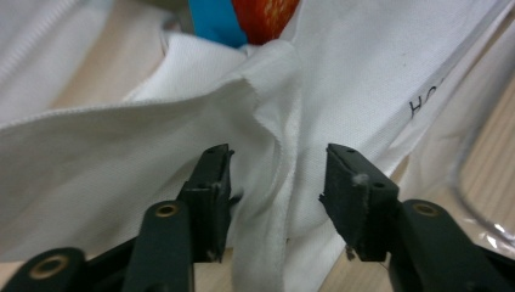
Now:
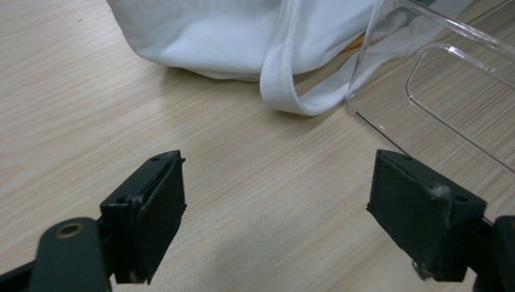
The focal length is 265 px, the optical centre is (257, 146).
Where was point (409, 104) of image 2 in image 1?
hidden
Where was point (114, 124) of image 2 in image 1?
out of view
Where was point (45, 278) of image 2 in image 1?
on the gripper
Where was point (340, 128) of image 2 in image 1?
[359, 280]
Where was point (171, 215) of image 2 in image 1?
on the gripper
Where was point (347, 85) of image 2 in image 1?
hidden
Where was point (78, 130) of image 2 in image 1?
out of view
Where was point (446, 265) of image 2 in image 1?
on the gripper
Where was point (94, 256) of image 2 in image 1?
on the gripper
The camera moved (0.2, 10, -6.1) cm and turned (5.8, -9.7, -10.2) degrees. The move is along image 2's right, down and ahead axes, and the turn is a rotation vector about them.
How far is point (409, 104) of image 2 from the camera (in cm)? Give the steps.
Same point in image 1: hidden, so can't triangulate
Depth ≈ 18.1 cm
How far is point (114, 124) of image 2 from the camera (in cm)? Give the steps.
Same point in image 1: out of view, so can't triangulate
Depth ≈ 18.5 cm
